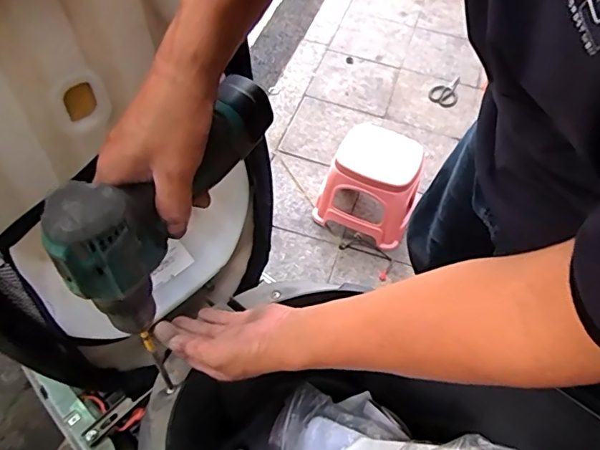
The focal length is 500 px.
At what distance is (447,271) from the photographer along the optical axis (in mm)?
359

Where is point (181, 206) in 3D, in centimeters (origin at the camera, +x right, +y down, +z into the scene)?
(-8.5, -1.3, 36.2)

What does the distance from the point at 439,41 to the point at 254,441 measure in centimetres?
175.6

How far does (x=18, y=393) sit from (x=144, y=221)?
0.97 m

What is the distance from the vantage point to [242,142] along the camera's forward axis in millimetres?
404

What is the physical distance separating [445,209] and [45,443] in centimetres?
96.2

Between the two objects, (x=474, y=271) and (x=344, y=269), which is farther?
(x=344, y=269)

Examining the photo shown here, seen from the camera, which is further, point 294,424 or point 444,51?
point 444,51

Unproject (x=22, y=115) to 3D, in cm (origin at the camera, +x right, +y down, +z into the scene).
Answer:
(-22.7, -9.0, 41.2)

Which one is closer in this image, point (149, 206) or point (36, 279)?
point (149, 206)

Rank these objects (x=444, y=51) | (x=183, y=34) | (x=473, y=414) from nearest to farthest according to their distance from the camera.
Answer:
(x=183, y=34)
(x=473, y=414)
(x=444, y=51)

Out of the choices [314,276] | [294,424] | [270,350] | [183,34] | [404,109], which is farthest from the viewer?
[404,109]

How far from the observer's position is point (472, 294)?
32.1cm

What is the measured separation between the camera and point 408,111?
1760mm

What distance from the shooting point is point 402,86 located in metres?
1.82

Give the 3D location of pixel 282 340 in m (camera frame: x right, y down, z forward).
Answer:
(-0.015, 0.100, 0.438)

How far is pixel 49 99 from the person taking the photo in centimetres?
42.3

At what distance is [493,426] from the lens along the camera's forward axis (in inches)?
21.17

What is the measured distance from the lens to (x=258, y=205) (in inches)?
25.20

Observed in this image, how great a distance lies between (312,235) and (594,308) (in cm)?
116.6

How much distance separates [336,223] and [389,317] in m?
1.05

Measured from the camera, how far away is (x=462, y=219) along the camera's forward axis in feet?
2.06

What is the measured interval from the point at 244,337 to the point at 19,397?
90.2cm
